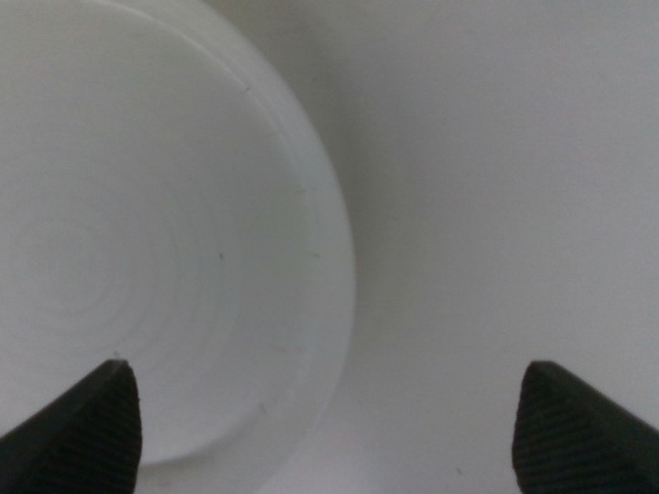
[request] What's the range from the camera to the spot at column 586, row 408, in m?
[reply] The camera sees the spot at column 586, row 408 at a depth of 0.099 metres.
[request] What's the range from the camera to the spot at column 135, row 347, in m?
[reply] The camera sees the spot at column 135, row 347 at a depth of 0.195 metres.
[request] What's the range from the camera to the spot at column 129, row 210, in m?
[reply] The camera sees the spot at column 129, row 210 at a depth of 0.184 metres.
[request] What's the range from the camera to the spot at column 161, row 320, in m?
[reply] The camera sees the spot at column 161, row 320 at a depth of 0.193 metres.
